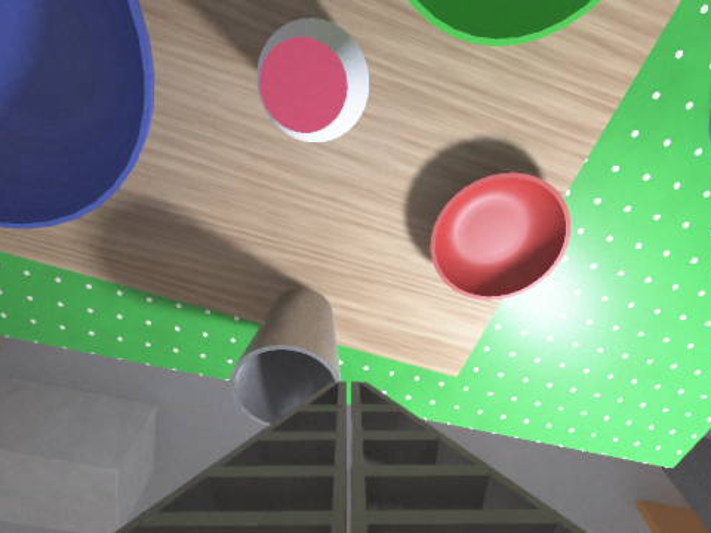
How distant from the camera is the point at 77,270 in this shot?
0.939ft

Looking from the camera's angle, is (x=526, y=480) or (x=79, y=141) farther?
(x=526, y=480)

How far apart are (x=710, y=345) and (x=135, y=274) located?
44.9cm

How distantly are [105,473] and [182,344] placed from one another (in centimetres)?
129.3

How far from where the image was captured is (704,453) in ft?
4.829

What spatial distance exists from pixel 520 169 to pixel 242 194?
0.596 ft

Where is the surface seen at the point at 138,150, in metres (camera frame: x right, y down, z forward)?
(-0.110, -0.059, 0.197)

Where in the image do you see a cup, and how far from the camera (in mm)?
[286,369], 281 mm

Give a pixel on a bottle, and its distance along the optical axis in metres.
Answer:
(313, 80), 0.133 metres

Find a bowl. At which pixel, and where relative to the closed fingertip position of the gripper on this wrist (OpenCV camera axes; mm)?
[501,236], offset (100, -49, 181)

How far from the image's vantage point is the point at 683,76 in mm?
229

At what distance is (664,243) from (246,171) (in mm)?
290

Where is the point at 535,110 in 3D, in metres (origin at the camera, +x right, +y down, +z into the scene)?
(0.107, -0.094, 0.237)

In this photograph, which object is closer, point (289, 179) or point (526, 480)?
point (289, 179)

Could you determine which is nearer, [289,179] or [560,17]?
[560,17]

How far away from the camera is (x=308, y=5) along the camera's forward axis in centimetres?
21.3

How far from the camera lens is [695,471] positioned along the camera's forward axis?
1.374 m

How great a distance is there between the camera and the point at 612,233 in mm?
273

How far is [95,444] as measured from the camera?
1302 millimetres

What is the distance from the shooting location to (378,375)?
33.1cm
